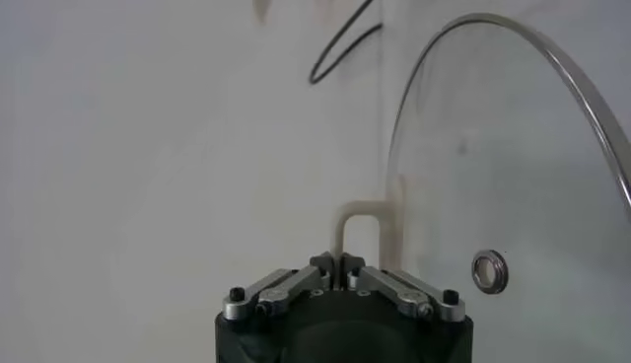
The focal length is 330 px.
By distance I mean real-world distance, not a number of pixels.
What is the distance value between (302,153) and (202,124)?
17.5cm

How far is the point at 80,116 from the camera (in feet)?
1.738

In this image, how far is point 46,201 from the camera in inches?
21.38

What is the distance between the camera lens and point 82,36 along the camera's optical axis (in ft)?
1.695

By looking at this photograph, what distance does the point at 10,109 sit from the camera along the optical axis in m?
0.522

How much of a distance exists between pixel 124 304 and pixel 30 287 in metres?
0.161

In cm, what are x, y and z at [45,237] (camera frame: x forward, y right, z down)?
(54.9, -46.4, 9.3)

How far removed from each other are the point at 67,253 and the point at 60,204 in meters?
0.084

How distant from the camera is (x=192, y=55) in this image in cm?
53.3

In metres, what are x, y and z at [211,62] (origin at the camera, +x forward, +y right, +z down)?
(0.538, -0.176, -0.200)

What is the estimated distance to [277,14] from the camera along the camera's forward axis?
538mm

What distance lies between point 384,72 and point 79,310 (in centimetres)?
67.0

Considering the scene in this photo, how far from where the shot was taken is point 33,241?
548 millimetres

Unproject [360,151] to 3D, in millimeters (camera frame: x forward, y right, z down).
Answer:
(562, 75, -54)

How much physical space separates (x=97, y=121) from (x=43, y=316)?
1.151ft

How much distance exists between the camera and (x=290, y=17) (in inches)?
21.23

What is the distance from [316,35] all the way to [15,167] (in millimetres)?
549

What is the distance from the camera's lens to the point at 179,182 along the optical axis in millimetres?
553
